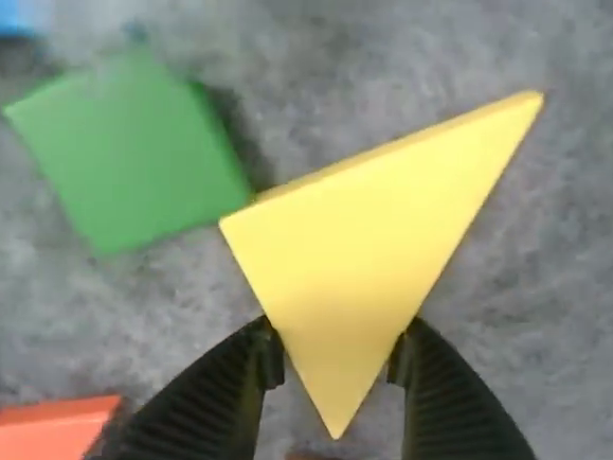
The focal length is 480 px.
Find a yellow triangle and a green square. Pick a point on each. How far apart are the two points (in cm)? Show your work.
Yellow triangle: pixel (375, 226), depth: about 10.3 cm
Green square: pixel (127, 167), depth: about 9.5 cm
Difference in the image plane: about 5.1 cm
Depth difference = 10.3 - 9.5 = 0.8 cm
Distance = sqrt(difference in the image plane^2 + depth difference^2) = sqrt(5.1^2 + 0.8^2) = 5.2 cm
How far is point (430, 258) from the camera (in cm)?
10.7
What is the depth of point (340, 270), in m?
0.11
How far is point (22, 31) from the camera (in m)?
0.09
